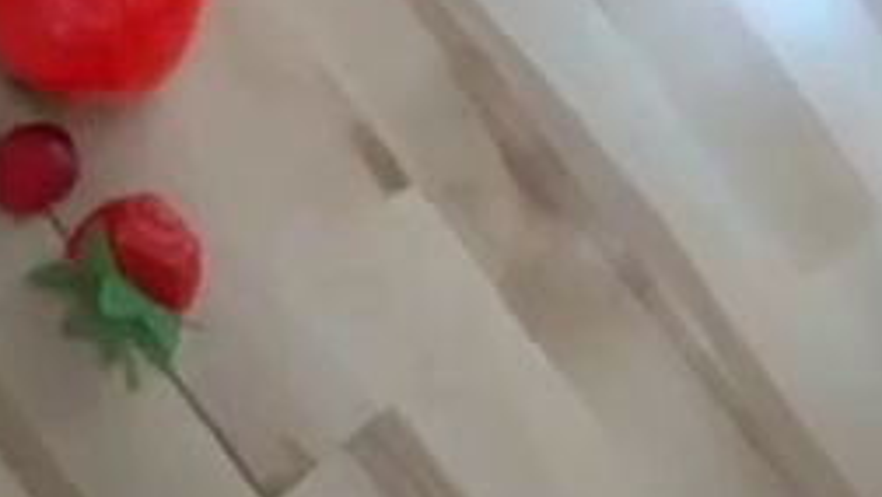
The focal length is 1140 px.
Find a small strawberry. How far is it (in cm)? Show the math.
Pixel: (127, 274)
Endpoints: (75, 228), (180, 326)
Apparent size = √((180 − 75)² + (326 − 228)²) = 144 px
Physical size ≈ 3.2 cm
Depth = focal length × physical size / apparent size = 1140 × 3.2 / 144 = 25.3 cm
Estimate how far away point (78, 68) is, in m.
0.258
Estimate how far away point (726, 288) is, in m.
0.339
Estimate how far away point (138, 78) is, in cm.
26.7
